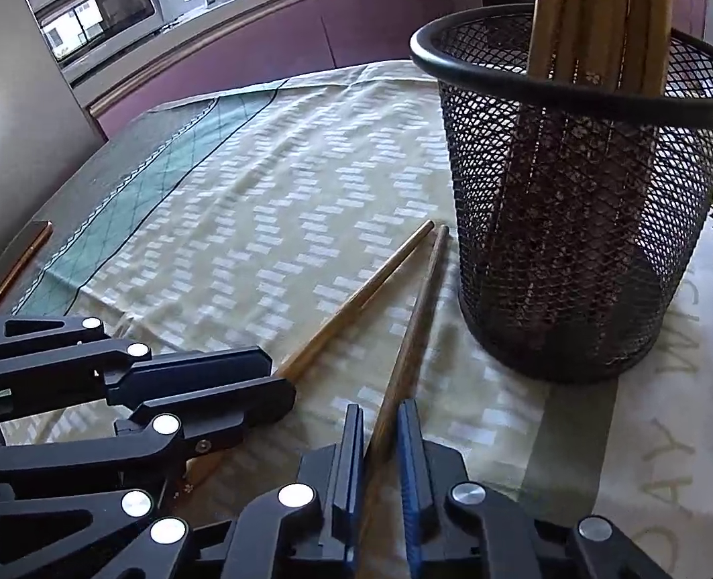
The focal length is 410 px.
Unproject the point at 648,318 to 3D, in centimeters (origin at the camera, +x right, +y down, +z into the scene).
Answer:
(8.7, 0.7, 10.1)

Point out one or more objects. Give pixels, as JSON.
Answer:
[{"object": "mesh cup", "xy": [575, 227]}]

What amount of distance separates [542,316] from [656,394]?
0.052 m

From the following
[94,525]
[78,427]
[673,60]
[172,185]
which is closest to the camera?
[94,525]

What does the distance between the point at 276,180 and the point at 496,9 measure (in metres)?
0.170

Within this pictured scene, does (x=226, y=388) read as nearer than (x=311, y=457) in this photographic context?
No

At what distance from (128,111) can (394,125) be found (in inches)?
25.14

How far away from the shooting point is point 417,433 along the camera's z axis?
0.100 m

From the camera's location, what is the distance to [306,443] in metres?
0.131

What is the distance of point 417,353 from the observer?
14.1cm

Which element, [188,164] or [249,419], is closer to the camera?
[249,419]

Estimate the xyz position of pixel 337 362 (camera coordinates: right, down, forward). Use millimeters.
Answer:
(-7, 27, 149)

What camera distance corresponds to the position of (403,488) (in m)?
0.087

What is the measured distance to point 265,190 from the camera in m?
0.243

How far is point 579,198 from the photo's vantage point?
0.244 feet

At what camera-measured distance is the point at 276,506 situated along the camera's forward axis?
7.2cm

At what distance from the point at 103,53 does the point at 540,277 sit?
1.025 meters

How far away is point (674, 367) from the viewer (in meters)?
0.109
